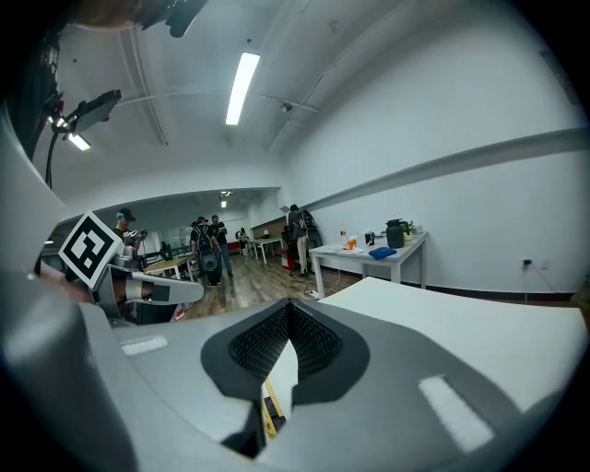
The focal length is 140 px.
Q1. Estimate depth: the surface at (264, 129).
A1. 2.49 m or so.

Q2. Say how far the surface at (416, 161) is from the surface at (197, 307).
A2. Straight line: 3.42 m.

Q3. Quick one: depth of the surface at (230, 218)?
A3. The surface at (230, 218) sits about 5.27 m away.

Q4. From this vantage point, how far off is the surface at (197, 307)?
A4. It's roughly 1.77 m from the lens.

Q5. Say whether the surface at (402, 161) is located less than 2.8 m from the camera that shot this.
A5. yep

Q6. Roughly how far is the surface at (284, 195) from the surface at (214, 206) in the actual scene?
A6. Roughly 3.42 m.

